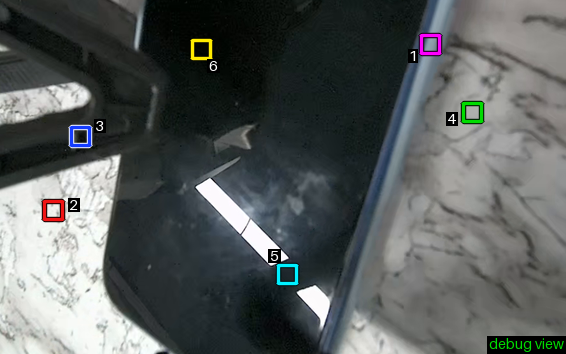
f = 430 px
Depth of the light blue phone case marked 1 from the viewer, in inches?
3 inches

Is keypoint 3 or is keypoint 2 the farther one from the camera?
Keypoint 2

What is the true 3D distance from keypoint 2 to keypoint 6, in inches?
4 inches

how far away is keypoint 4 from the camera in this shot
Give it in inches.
4 inches

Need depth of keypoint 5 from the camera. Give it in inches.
4 inches

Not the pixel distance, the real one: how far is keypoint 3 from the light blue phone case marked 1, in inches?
3 inches

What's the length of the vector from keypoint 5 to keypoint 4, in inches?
2 inches

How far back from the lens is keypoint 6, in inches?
4 inches

